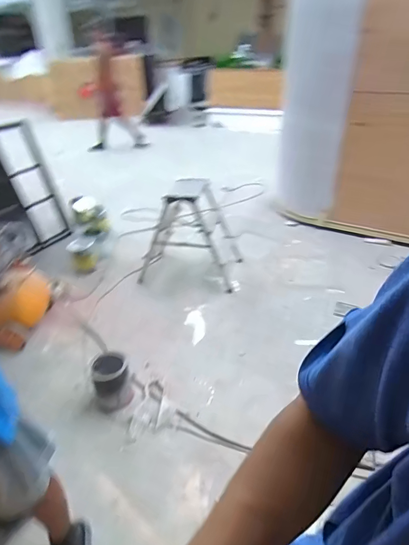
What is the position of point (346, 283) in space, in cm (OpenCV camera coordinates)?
(89.0, 6.7, 228.7)

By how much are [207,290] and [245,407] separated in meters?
0.821

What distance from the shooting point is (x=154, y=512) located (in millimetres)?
1244

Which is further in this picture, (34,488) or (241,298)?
(241,298)

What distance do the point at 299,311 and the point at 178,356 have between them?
76.5 cm

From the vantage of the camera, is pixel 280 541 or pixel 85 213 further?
pixel 85 213

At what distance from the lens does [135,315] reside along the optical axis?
2223 millimetres

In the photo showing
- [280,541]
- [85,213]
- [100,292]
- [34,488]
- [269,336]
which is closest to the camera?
[280,541]

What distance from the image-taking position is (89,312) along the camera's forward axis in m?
2.302

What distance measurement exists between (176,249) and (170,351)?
25.95 inches

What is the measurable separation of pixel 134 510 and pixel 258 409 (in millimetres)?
643

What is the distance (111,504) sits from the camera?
1.241 meters

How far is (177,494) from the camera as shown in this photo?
1.301m

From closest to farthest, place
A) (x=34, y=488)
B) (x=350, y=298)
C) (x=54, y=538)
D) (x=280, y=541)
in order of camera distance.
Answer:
1. (x=280, y=541)
2. (x=34, y=488)
3. (x=54, y=538)
4. (x=350, y=298)

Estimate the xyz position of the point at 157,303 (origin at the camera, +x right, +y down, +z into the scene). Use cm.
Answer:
(-28.9, 19.0, 226.9)

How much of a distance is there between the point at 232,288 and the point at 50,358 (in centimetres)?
110.1

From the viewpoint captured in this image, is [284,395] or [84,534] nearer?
[84,534]

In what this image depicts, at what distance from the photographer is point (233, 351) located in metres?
1.880

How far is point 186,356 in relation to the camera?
5.973ft

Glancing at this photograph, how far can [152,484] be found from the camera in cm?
132.9

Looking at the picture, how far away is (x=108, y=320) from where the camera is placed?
2.185 metres

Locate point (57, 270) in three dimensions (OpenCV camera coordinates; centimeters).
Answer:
(-95.3, -1.1, 236.5)

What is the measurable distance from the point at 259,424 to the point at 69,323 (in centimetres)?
135.0
